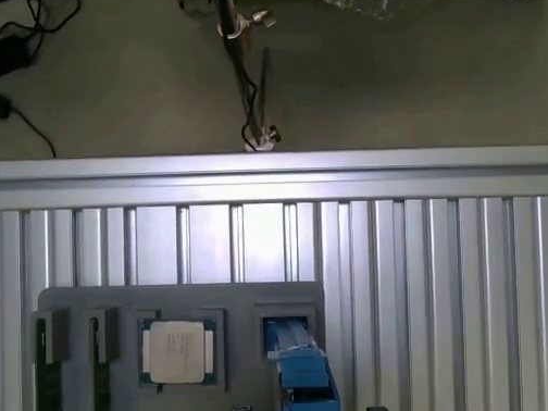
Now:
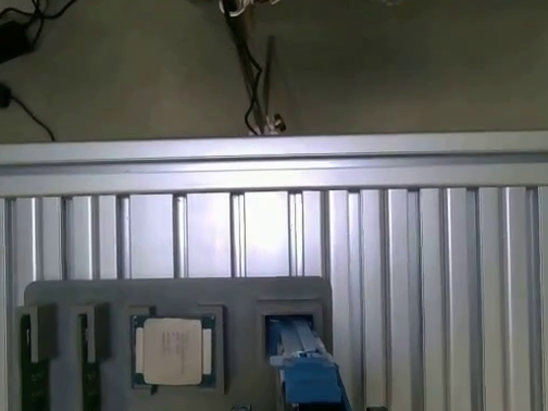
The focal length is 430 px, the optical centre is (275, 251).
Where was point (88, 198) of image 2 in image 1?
[97, 210]
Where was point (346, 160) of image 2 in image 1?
[336, 174]
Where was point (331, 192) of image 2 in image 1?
[322, 204]
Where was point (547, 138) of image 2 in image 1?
[521, 153]
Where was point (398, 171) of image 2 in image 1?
[385, 183]
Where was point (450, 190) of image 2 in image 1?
[433, 201]
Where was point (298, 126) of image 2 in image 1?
[292, 136]
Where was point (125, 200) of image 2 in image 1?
[132, 212]
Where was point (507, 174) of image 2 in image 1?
[486, 186]
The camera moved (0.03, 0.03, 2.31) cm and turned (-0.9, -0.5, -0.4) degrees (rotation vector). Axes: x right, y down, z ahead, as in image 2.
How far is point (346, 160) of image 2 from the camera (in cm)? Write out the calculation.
In image 1: (336, 174)
Lens distortion: small
Corrected for the turn = (336, 174) rotated by (0.9, 0.5, 0.4) degrees = (341, 167)
Disparity in y = 167 - 160 = 7 px, too small to triangulate
Depth ≈ 29.3 cm
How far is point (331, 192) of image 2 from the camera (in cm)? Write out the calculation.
In image 1: (322, 204)
Lens distortion: small
Corrected for the turn = (322, 204) rotated by (0.9, 0.5, 0.4) degrees = (326, 197)
Disparity in x = 326 - 331 = -5 px, too small to triangulate
Depth ≈ 29.1 cm
